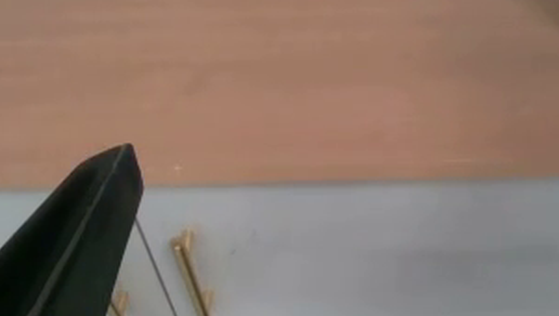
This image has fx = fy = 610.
I'm wondering how far point (387, 38) is from point (4, 170). (Unit: centimetres) Roughly is fine.

32

Guess how far point (225, 207) is from the lens. (Unit: centimetres) Roughly is fine.

47

If you measured straight from point (231, 222) to point (190, 207) with a ruler, what would you get (centimetres)? Roughly is fine.

4

Identify the one closer to the camera: point (281, 302) or point (231, 222).

point (231, 222)

Where along the depth axis is point (4, 170), counting from the camera (centimetres)? Roughly is fine.

43

